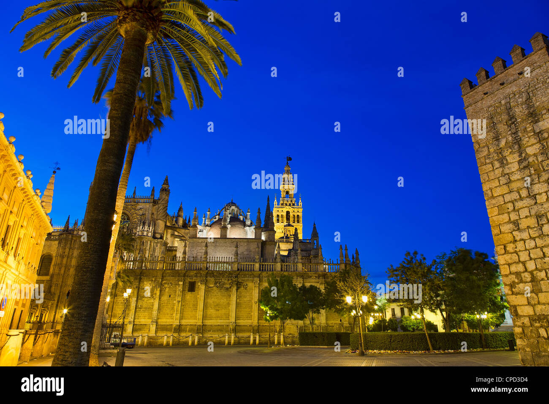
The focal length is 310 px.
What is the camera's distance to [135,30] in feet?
26.5

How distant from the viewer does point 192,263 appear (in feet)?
113

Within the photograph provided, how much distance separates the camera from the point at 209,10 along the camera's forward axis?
919cm

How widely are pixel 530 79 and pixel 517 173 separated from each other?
10.1 ft

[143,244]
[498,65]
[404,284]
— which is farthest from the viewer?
[143,244]

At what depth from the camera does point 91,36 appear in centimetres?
1016

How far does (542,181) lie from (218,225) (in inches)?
1807

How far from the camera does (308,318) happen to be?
3112 cm

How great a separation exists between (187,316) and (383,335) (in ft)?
67.9

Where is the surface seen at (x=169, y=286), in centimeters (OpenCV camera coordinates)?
(-1095, 887, 3250)

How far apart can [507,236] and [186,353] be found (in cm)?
1842

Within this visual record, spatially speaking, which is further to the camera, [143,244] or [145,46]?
[143,244]

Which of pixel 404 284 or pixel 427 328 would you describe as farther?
pixel 427 328

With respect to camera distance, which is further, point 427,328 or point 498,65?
point 427,328

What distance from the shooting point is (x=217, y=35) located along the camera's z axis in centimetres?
981

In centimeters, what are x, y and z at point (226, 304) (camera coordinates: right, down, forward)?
(-494, 1060, 3222)

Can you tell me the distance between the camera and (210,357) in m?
16.2

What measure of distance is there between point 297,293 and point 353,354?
418 inches

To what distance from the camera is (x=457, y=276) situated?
2300 centimetres

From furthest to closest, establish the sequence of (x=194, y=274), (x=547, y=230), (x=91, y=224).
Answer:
(x=194, y=274) > (x=547, y=230) > (x=91, y=224)

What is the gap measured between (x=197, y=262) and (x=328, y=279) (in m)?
14.4

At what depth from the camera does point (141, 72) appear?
812 centimetres

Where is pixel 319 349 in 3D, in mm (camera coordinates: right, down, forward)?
(3273, 10642, 22359)
